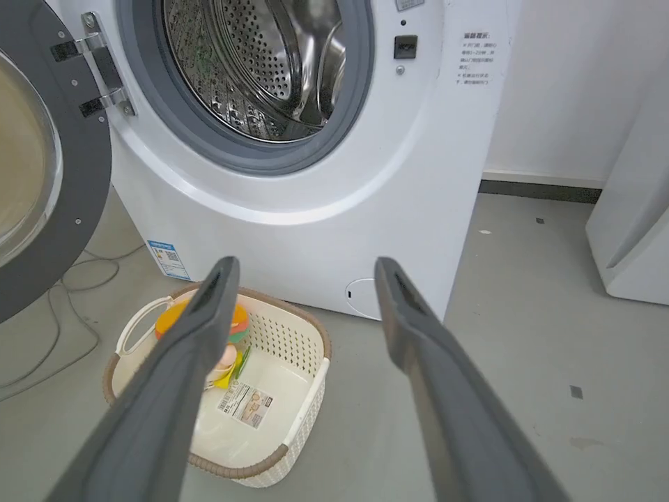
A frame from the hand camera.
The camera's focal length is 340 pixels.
Input: what depth is the surface at x=428, y=394 at
[cm] A rough figure will do. Reply in plain English.
Output: From the viewpoint of this photo, the surface at x=428, y=394 is 8 cm away.
Input: what depth is the surface at x=633, y=257 at
[cm] A rough figure will do. Reply in plain English.
Output: From the viewpoint of this photo, the surface at x=633, y=257 is 63 cm away.
Input: what depth is the surface at x=166, y=235 at
[cm] A rough figure will do. Reply in plain English.
Output: From the viewpoint of this photo, the surface at x=166, y=235 is 66 cm away.
Input: what depth is the surface at x=280, y=205 at
[cm] A rough figure will do. Reply in plain English.
Output: From the viewpoint of this photo, the surface at x=280, y=205 is 54 cm away.
Input: what depth is the surface at x=247, y=24 at
[cm] A rough figure will do. Reply in plain English.
Output: From the viewpoint of this photo, the surface at x=247, y=24 is 67 cm away.
Input: what depth is the surface at x=556, y=399 at
[cm] A rough figure will do. Reply in plain English.
Output: From the viewpoint of this photo, the surface at x=556, y=399 is 57 cm away.
Input: how far between the surface at x=280, y=205 and the surface at x=247, y=24
[cm] A rough figure will do. Reply in plain English.
Output: The vector from the surface at x=280, y=205 to the surface at x=247, y=24 has a length of 42 cm.
